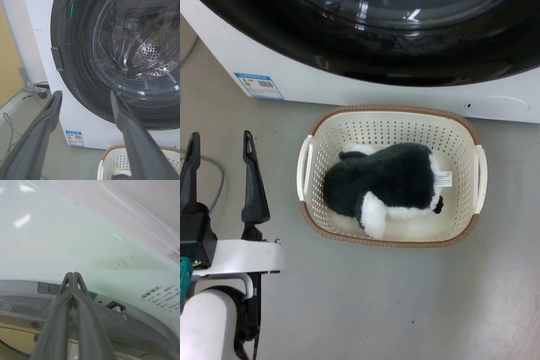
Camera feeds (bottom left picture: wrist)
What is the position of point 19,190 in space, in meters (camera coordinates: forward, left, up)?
(0.071, 0.044, 0.051)

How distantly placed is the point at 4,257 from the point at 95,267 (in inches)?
3.41

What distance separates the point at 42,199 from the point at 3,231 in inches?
1.74

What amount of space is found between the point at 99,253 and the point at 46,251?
0.147 ft

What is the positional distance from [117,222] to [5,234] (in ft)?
0.290

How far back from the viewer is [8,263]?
0.369 feet

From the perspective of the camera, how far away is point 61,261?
107 millimetres

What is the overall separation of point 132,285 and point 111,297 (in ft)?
0.087

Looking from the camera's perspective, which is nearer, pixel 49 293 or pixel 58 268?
pixel 58 268

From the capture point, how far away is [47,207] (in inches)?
3.07

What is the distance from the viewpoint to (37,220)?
8.4 centimetres

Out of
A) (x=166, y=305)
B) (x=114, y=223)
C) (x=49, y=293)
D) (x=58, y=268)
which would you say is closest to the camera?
(x=114, y=223)

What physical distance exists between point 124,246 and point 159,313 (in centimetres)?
10.1

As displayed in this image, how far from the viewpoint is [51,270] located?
0.114 metres

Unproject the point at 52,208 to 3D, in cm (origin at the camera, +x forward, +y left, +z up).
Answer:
(7.8, 2.5, 4.1)

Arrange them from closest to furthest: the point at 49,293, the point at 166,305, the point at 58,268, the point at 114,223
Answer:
the point at 114,223
the point at 58,268
the point at 166,305
the point at 49,293

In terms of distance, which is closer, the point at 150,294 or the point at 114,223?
the point at 114,223

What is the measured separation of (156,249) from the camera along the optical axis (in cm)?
10.0

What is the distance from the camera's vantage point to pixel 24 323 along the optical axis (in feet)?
0.334

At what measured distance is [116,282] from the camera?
0.398 feet

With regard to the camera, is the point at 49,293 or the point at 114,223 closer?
the point at 114,223

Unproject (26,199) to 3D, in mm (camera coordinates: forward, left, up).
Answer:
(75, 41, 47)

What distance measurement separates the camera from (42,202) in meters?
0.076
